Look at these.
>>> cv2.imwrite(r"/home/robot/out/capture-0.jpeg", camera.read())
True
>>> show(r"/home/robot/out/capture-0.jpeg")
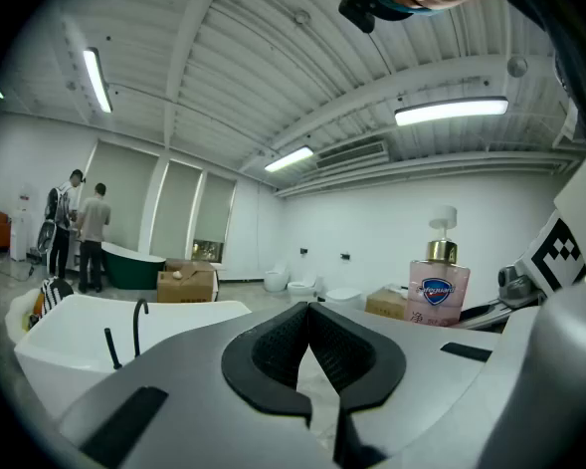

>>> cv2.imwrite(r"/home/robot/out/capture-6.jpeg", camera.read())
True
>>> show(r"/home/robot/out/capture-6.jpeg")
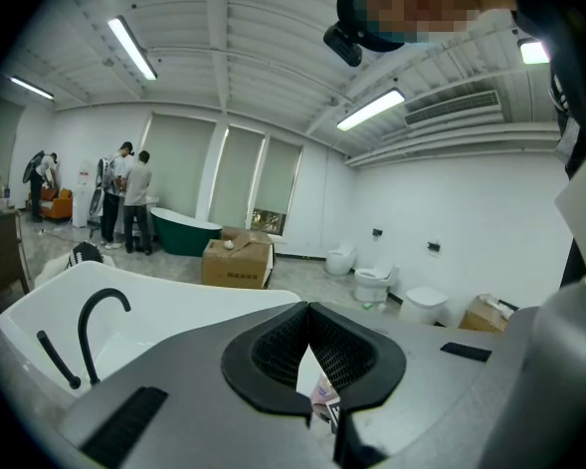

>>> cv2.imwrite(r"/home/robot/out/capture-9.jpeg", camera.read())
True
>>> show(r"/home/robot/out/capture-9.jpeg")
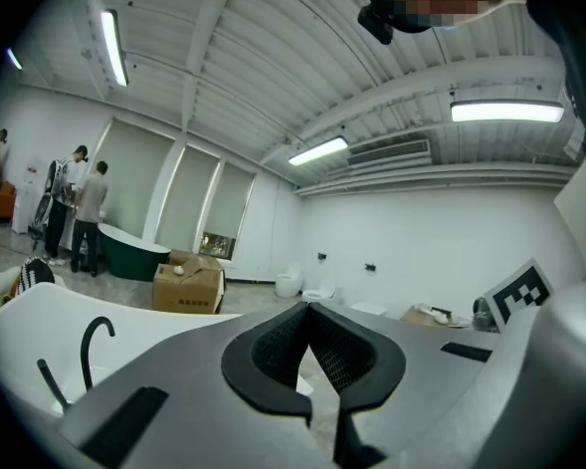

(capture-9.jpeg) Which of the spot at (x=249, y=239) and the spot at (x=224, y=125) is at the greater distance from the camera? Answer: the spot at (x=249, y=239)
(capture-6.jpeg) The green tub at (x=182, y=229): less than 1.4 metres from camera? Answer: no
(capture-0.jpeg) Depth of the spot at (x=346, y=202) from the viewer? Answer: 2.84 metres
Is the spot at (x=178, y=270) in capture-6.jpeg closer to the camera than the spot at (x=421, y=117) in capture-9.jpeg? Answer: no
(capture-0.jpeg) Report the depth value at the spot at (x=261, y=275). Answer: 3.84 metres
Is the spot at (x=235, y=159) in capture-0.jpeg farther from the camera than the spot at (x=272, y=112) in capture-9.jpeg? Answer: yes
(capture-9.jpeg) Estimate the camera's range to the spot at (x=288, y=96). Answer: 1.42 metres
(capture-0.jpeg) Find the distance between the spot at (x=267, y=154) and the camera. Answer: 2.75 metres
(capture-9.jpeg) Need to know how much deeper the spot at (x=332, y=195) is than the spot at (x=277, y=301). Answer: 0.57 metres
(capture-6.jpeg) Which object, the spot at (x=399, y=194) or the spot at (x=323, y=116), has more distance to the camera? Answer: the spot at (x=399, y=194)
